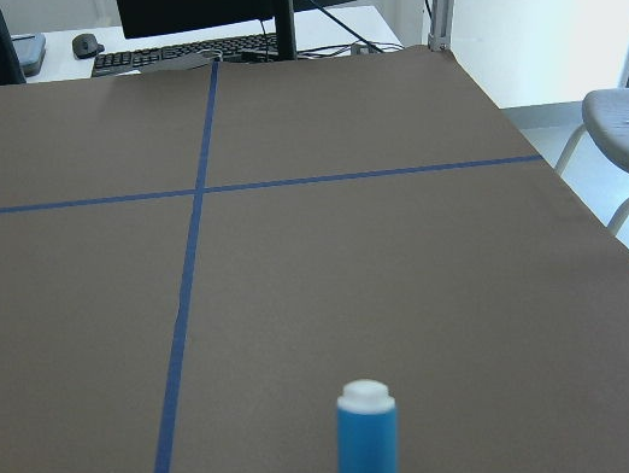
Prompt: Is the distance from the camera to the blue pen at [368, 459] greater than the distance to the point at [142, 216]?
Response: No

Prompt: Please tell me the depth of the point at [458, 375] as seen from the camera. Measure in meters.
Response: 0.411 m

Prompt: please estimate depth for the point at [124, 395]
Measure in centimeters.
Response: 41.1 cm

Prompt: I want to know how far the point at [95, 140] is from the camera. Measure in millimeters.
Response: 757 mm

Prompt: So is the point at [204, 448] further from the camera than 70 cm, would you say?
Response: No

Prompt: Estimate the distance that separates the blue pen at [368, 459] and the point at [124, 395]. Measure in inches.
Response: 11.6 in

